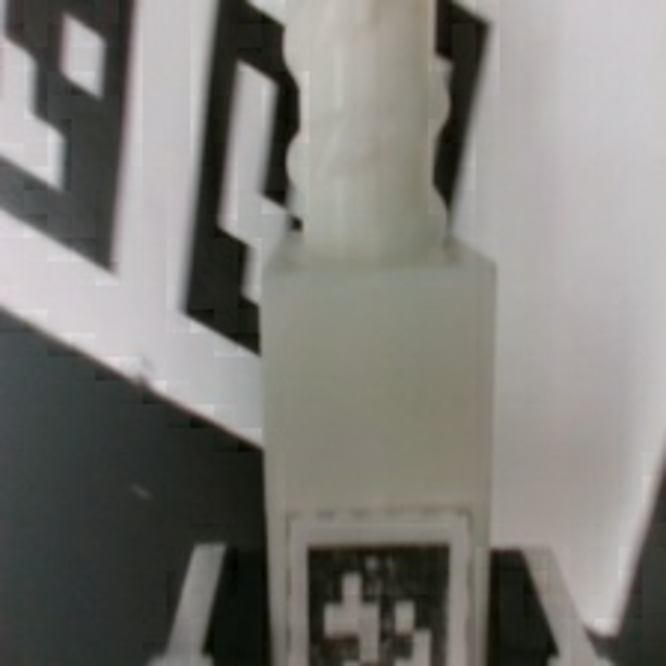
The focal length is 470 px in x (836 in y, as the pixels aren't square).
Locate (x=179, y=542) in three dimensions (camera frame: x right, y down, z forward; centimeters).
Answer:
(-3.4, 2.6, 10.2)

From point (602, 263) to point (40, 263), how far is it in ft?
0.355

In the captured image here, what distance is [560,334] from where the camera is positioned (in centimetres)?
9.2

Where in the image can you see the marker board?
[120,150]

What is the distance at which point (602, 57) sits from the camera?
0.276 ft

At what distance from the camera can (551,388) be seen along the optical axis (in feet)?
0.309

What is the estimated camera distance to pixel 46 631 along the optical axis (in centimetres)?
10.7

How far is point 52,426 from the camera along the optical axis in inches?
3.84

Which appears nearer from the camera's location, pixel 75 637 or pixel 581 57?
pixel 581 57

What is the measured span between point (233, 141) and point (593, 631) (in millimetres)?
96

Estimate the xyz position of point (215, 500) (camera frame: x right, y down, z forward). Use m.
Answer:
(-0.026, 0.021, 0.100)

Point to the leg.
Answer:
[373, 328]

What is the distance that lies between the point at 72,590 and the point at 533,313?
10.4cm

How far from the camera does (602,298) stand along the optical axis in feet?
0.299

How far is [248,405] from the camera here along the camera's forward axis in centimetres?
9.6

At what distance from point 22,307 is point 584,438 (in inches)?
4.47

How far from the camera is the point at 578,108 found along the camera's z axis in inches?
3.37
